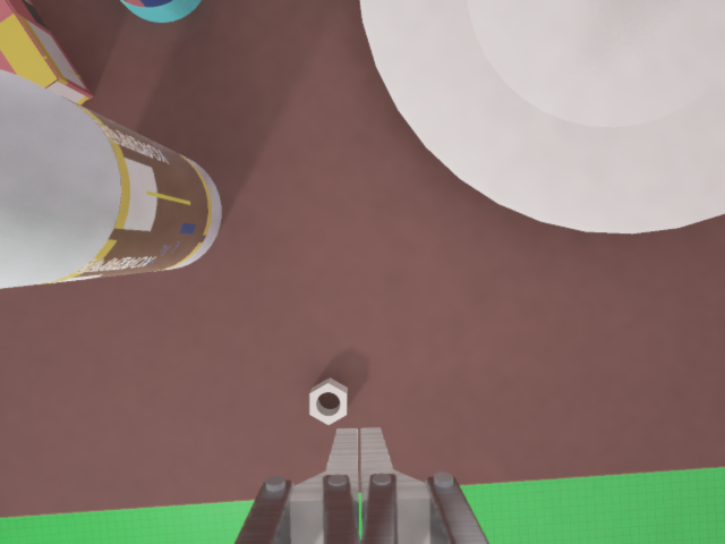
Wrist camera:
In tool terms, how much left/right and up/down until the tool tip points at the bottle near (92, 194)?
8 centimetres left, 8 centimetres up.

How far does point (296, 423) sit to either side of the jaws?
3 centimetres left.

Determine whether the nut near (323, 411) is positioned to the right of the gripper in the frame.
Nope.

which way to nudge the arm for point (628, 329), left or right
Right.

